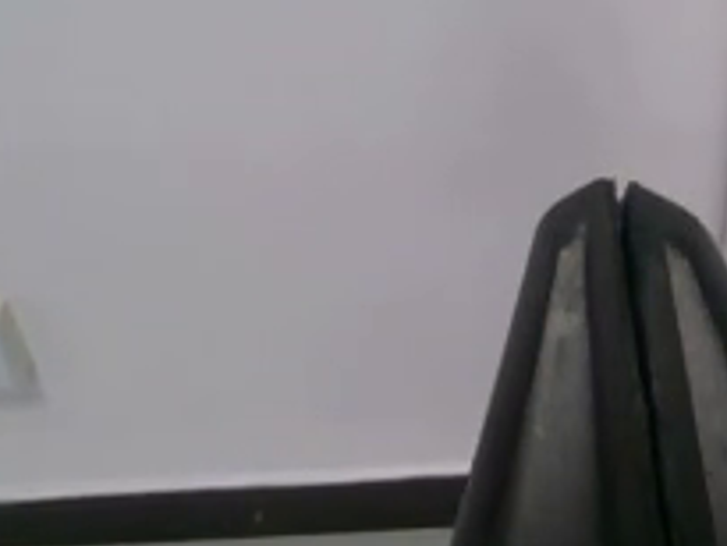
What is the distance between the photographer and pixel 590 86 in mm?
717

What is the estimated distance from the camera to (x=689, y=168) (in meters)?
0.76

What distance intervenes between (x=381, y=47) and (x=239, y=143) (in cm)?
11.6

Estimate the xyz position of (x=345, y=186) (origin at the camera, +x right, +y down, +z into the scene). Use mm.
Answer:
(-9, -57, 778)

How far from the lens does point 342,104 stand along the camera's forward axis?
73.5 cm

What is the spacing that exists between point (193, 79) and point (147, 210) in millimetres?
112

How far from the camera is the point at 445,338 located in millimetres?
873

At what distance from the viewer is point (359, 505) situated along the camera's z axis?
1.00 metres

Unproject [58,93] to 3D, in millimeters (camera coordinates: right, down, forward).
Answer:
(-182, -109, 742)

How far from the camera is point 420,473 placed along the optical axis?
978mm

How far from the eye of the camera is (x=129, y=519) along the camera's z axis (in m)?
1.01

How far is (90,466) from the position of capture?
0.98 metres

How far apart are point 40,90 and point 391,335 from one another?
297mm

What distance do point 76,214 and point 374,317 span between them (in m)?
0.22

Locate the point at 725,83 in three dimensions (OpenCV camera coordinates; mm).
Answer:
(228, -120, 709)

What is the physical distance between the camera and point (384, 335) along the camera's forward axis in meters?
0.87
